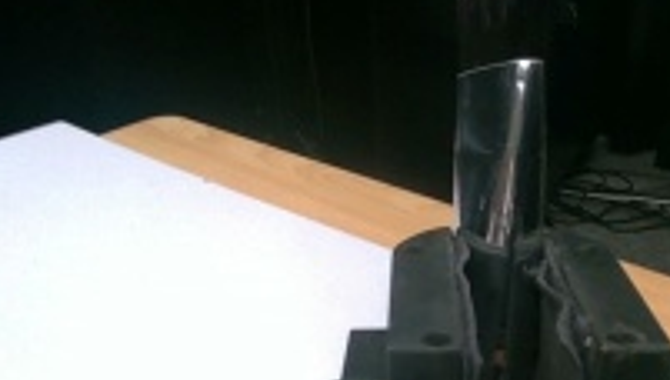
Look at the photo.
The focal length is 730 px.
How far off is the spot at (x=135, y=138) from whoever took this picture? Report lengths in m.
roughly 0.665 meters
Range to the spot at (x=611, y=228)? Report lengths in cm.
roughly 174.9 centimeters
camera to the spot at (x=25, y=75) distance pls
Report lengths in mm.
roughly 1233 millimeters
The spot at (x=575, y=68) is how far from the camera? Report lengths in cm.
roughly 176.0 centimeters
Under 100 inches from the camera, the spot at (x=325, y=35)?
yep
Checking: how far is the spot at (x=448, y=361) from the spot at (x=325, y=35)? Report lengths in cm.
roughly 155.7 centimeters
